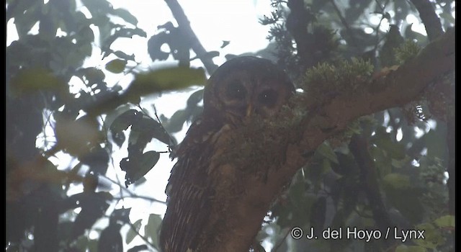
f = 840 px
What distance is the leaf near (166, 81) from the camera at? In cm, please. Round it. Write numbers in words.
eighty-seven centimetres

